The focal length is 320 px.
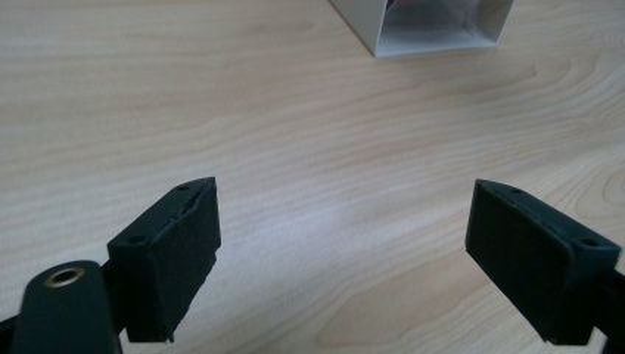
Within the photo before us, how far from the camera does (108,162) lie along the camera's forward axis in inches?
6.19

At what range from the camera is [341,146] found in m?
0.191

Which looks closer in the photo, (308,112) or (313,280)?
(313,280)

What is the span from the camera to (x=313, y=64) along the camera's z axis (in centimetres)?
23.4

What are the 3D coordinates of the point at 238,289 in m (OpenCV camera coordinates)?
(-0.031, 0.048, 0.135)

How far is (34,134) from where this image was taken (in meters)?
0.159

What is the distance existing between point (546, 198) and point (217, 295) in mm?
197

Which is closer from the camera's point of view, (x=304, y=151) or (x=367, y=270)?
(x=367, y=270)

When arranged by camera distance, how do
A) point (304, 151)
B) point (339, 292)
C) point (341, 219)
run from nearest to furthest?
point (339, 292) → point (341, 219) → point (304, 151)

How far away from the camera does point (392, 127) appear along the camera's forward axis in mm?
208

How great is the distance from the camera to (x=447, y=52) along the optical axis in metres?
0.278

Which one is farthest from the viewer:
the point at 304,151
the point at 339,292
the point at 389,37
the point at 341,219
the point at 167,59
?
the point at 389,37

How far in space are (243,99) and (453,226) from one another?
14.4cm

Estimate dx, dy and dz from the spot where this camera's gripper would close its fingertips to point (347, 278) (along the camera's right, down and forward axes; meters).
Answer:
(0.006, 0.040, 0.034)

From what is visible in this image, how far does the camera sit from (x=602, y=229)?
7.41 inches

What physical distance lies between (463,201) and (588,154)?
0.408 feet

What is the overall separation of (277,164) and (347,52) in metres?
0.128

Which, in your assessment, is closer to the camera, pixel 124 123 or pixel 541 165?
pixel 124 123

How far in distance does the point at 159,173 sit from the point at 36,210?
0.052 metres

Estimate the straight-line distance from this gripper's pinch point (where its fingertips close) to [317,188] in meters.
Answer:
0.059

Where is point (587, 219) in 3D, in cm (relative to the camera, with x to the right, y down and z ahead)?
(16.7, 2.6, 19.1)

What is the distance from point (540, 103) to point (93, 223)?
31.4cm

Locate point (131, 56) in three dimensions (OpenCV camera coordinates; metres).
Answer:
(-0.116, -0.078, 0.205)

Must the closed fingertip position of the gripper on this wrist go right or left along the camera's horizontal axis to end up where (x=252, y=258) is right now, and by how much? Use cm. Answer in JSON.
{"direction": "left", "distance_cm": 3.7}

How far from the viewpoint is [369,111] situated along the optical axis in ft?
0.700

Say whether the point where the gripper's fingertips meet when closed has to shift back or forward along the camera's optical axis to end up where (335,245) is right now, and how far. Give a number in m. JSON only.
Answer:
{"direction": "forward", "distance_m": 0.042}

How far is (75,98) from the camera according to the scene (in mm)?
177
